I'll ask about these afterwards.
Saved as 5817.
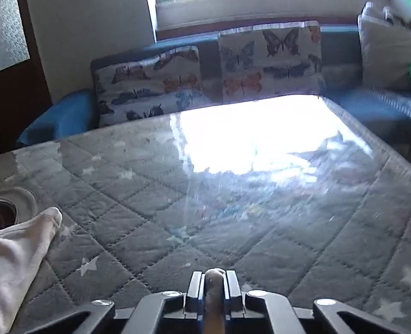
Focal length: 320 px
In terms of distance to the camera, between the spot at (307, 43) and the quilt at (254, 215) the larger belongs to the spot at (307, 43).
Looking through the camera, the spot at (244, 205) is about 312 millimetres away.
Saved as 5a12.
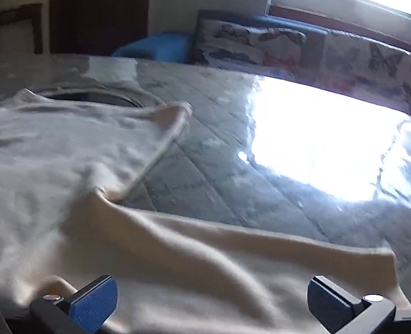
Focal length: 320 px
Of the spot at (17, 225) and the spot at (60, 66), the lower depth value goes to the spot at (17, 225).
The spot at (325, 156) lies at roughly 345 millimetres from the camera.
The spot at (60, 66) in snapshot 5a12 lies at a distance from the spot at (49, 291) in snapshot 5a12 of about 572 millimetres.
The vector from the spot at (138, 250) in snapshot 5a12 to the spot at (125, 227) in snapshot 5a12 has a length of 17 millimetres.
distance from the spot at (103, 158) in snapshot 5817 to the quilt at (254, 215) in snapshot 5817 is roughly 278 millimetres
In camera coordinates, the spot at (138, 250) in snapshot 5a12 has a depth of 190 millimetres.
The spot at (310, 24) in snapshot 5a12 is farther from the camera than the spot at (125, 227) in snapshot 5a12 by 1816 millimetres.
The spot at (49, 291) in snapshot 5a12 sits 153 millimetres from the camera.
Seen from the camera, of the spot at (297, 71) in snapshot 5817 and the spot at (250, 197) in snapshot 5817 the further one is the spot at (297, 71) in snapshot 5817.
